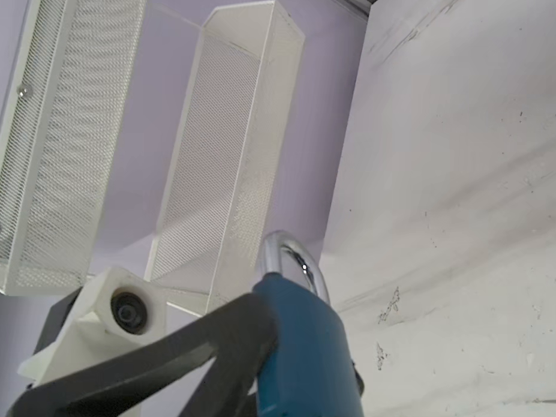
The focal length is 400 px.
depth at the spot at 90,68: 40.8cm
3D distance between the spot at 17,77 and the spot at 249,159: 25.9cm
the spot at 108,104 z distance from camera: 42.3cm
